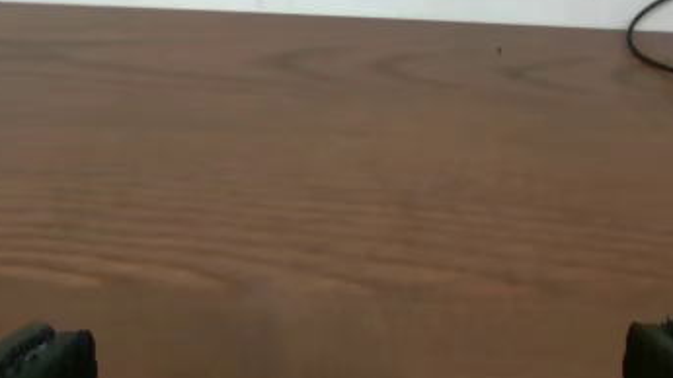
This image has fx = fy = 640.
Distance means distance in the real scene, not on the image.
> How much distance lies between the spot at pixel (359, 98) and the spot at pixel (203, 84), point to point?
12.0 cm.
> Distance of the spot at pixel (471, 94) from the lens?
49.1 cm.
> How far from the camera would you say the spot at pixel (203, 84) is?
48.6 cm.
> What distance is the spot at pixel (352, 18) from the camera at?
59.9 cm.
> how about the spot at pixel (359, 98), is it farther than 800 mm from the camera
No.
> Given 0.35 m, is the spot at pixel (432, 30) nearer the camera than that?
No.
